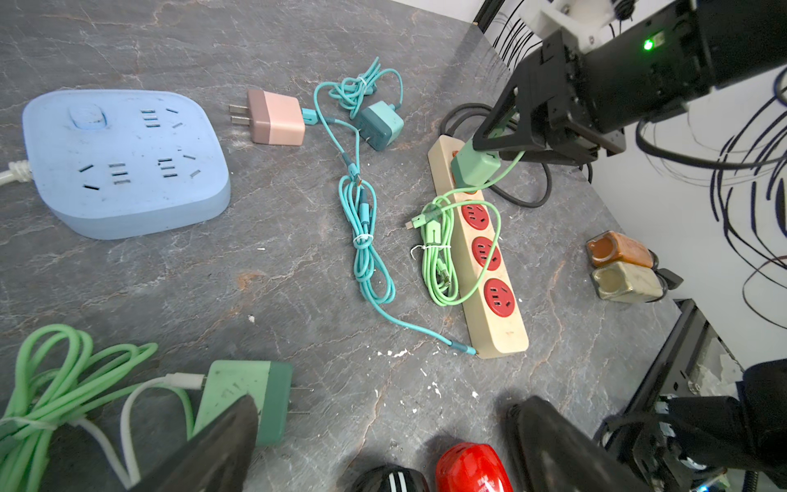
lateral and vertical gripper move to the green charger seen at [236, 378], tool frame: 89mm to the left, 45mm down
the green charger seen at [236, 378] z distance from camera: 158mm
